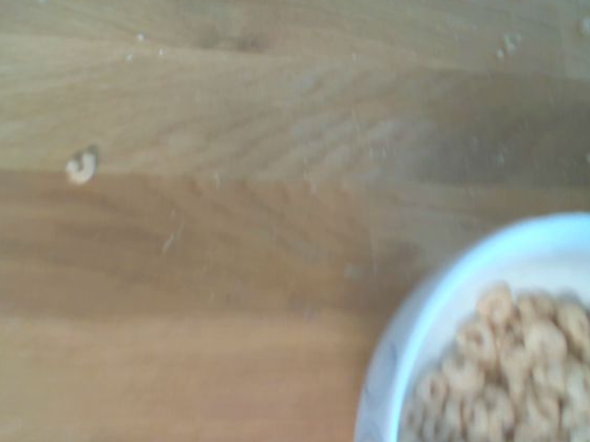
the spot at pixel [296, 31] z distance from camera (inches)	10.1
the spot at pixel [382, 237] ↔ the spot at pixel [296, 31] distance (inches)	3.5
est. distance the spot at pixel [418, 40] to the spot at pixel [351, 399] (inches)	5.9
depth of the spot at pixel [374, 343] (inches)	9.3
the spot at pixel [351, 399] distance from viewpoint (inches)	9.0
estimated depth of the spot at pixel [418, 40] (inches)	10.6
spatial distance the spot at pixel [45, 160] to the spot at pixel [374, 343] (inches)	5.2
